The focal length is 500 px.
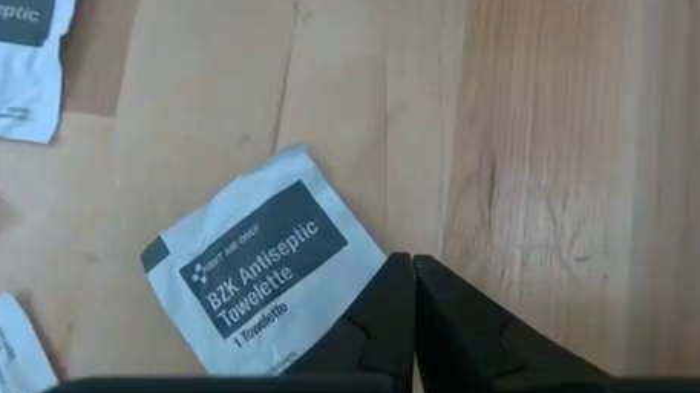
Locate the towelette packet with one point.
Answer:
[363, 279]

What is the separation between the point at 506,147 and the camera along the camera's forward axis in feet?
0.394

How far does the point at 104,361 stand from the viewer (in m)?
0.123

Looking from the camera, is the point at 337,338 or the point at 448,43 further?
the point at 448,43

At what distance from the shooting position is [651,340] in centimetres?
11.2

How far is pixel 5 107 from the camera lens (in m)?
0.131

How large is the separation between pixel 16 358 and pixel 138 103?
0.228 feet

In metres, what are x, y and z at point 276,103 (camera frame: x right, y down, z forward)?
(-0.019, -0.024, 0.126)

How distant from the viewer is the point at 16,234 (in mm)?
128

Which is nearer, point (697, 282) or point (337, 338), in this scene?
point (337, 338)

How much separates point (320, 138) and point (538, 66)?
0.187ft

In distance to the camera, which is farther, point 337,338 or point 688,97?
point 688,97

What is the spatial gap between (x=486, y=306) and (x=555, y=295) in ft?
0.151

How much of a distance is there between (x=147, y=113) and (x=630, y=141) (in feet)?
0.396

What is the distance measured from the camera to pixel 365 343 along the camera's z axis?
6.6 centimetres

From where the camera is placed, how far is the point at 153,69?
13.0 centimetres

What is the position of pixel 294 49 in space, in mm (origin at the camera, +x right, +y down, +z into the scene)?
(-14, -38, 127)

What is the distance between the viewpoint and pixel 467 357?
0.214 ft
